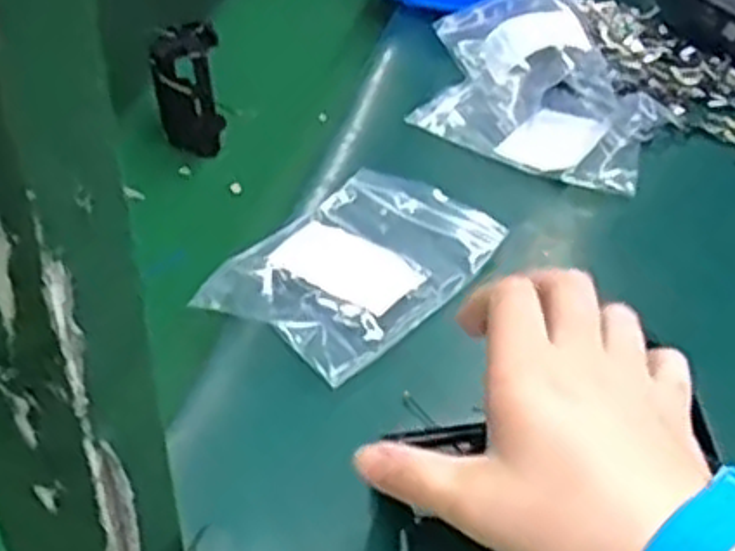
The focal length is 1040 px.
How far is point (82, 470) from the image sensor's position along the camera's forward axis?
0.278 m

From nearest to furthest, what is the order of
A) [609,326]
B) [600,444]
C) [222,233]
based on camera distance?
1. [600,444]
2. [609,326]
3. [222,233]

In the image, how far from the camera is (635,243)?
0.613 m

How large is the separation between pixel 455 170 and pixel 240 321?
0.207m

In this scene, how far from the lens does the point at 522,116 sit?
66.8 cm

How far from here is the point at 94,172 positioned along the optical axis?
0.803ft

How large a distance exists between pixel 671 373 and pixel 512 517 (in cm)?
9.6

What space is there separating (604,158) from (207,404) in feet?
0.990

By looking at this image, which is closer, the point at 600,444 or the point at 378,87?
the point at 600,444

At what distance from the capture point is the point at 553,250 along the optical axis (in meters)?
0.584

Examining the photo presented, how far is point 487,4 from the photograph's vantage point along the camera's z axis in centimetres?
74.9

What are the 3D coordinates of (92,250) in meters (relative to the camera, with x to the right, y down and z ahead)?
(-0.066, -0.006, 0.250)

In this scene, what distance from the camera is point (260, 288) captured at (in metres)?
0.507

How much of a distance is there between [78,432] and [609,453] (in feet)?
0.571

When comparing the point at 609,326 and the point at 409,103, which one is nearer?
the point at 609,326

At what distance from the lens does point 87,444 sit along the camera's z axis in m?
0.274

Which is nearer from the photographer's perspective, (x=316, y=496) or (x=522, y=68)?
(x=316, y=496)

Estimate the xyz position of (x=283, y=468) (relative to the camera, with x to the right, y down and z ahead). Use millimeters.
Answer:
(-35, 81, 431)

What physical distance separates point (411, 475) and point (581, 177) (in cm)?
30.1

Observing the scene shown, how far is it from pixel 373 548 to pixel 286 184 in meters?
0.265

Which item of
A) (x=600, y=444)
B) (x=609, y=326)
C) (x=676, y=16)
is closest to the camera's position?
(x=600, y=444)

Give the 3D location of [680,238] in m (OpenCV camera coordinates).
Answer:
(0.184, -0.022, 0.613)

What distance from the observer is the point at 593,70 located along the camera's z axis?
66.6 cm
